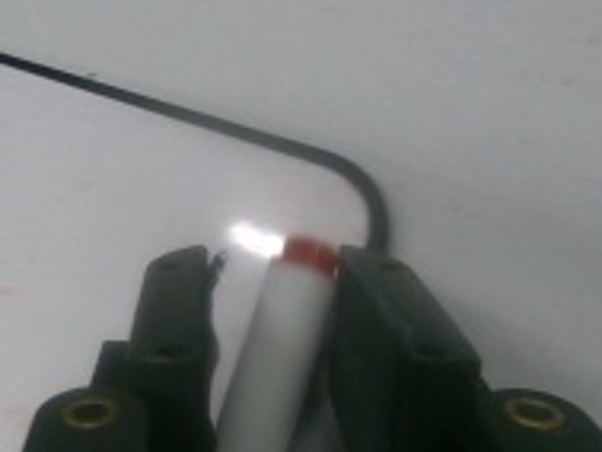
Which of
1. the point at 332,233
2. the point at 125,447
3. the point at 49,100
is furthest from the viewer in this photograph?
the point at 49,100

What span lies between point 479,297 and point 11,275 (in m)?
0.095

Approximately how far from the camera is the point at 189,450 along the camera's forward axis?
2.97 inches

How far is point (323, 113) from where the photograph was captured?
0.153 m

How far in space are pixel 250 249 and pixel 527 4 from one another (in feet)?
0.265

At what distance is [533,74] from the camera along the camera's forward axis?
0.148 m

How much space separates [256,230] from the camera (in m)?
0.137

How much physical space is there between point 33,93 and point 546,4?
12.1 cm

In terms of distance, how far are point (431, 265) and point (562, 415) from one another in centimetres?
5.6

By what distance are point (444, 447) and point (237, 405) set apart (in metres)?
0.029

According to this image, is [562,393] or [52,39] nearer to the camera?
[562,393]

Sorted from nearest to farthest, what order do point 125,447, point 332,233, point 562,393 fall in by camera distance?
point 125,447 → point 562,393 → point 332,233

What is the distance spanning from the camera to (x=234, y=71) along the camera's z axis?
166 mm

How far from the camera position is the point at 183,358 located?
0.248 ft

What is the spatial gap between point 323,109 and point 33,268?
71 millimetres

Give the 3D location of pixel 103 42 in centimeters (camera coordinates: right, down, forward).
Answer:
(-5.2, -4.8, 18.2)

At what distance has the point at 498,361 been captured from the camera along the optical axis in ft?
0.381

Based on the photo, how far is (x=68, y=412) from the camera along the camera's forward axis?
6.8cm

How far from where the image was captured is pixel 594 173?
13.2cm

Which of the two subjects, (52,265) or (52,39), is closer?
(52,265)

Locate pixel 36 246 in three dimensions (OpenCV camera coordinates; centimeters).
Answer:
(-5.8, 0.4, 14.5)

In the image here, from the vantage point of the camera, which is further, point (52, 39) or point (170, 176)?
point (52, 39)

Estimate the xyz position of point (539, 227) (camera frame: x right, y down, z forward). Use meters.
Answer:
(0.042, 0.001, 0.129)
